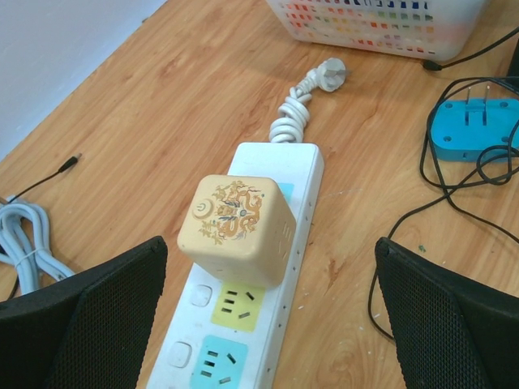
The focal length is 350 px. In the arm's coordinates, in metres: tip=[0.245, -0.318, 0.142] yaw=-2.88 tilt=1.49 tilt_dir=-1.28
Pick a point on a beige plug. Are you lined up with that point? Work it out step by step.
Beige plug: pixel (238, 230)
Spot straight below the gripper: (329, 323)
Offset right in the image ≈ -0.034 m
Offset up in the image ≈ 0.031 m
Image right, in the arm's axes = (cos(yaw), sin(yaw)) = (cos(-2.88), sin(-2.88)) = (-0.966, -0.259)
Image up, in the arm's axes = (-sin(yaw), cos(yaw)) = (0.259, -0.966)
Move = offset right * image right + offset up * image up = -0.034 * (-0.966, -0.259) + 0.031 * (0.259, -0.966) = (0.041, -0.021) m
Target = tip + move = (0.245, -0.318) + (0.041, -0.021) = (0.286, -0.339) m
Distance to move = sqrt(0.041^2 + (-0.021)^2) = 0.046 m
Lined up (within 0.02 m)? 0.046 >= 0.02, so no
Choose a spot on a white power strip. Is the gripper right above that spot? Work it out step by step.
White power strip: pixel (213, 356)
Spot straight below the gripper: (329, 323)
Offset right in the image ≈ -0.074 m
Offset up in the image ≈ -0.024 m
Image right, in the arm's axes = (cos(yaw), sin(yaw)) = (cos(-2.88), sin(-2.88)) = (-0.966, -0.259)
Image up, in the arm's axes = (-sin(yaw), cos(yaw)) = (0.259, -0.966)
Move = offset right * image right + offset up * image up = -0.074 * (-0.966, -0.259) + (-0.024) * (0.259, -0.966) = (0.065, 0.042) m
Target = tip + move = (0.245, -0.318) + (0.065, 0.042) = (0.310, -0.276) m
Distance to move = sqrt(0.065^2 + 0.042^2) = 0.077 m
Lined up (within 0.02 m)? 0.077 >= 0.02, so no
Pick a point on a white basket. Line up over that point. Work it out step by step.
White basket: pixel (412, 28)
Spot straight below the gripper: (329, 323)
Offset right in the image ≈ 0.104 m
Offset up in the image ≈ 0.232 m
Image right, in the arm's axes = (cos(yaw), sin(yaw)) = (cos(-2.88), sin(-2.88)) = (-0.966, -0.259)
Image up, in the arm's axes = (-sin(yaw), cos(yaw)) = (0.259, -0.966)
Move = offset right * image right + offset up * image up = 0.104 * (-0.966, -0.259) + 0.232 * (0.259, -0.966) = (-0.040, -0.251) m
Target = tip + move = (0.245, -0.318) + (-0.040, -0.251) = (0.205, -0.569) m
Distance to move = sqrt((-0.040)^2 + (-0.251)^2) = 0.254 m
Lined up already (within 0.02 m)? 0.254 >= 0.02, so no
